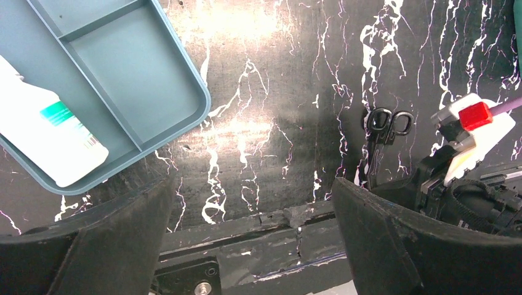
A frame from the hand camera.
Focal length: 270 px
Q1. How much lateral travel brings the tool tip in line with the darker teal divided tray @ (95, 49)?
A1. 13.3 cm to the left

Q2. What is the projected distance from the fingertips to the darker teal divided tray @ (95, 49) along the approach direction?
A2. 12.5 cm

Q3. How distant is the scissors @ (383, 120) from the gripper fingertips?
A3. 26.7 cm

Q4. Camera view: the white bottle @ (40, 126) left or right of the gripper?
A4. left

Q5. How far is the white bottle @ (40, 126) from me, looking through this camera?
A5. 18.8 cm

